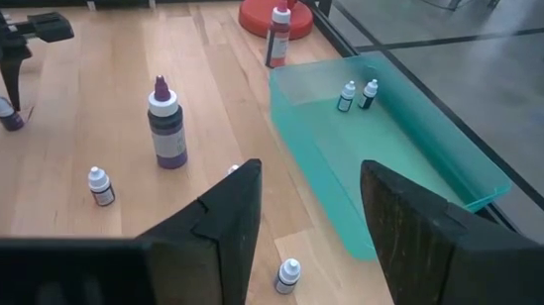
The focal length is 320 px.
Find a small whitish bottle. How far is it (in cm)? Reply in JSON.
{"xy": [370, 93], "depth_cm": 47.2}
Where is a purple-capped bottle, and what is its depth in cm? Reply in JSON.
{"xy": [164, 108], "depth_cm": 31.2}
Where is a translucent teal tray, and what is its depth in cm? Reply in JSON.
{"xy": [402, 135], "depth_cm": 46.2}
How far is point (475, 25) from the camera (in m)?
2.81
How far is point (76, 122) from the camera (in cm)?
40.4
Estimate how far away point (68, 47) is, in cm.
51.0
